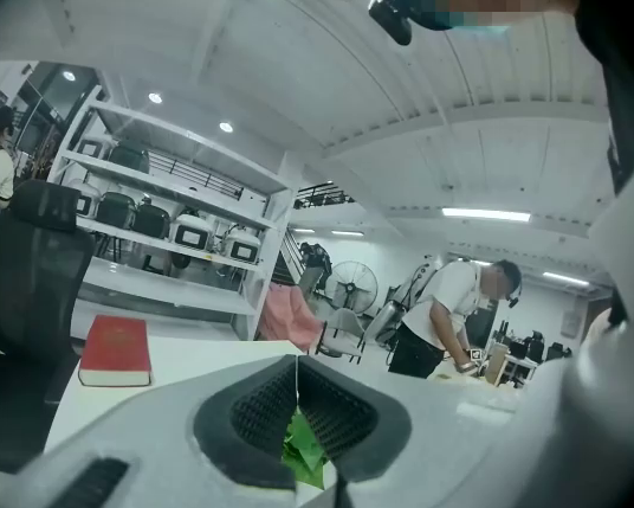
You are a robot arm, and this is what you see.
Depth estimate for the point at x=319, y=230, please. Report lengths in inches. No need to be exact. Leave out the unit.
262
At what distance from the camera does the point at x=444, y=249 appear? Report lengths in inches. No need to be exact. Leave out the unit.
172
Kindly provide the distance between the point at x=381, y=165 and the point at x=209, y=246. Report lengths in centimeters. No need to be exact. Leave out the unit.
262
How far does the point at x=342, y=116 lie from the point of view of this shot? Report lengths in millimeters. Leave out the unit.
1883
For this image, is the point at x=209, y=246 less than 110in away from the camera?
yes
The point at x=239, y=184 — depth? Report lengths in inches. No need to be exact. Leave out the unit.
74
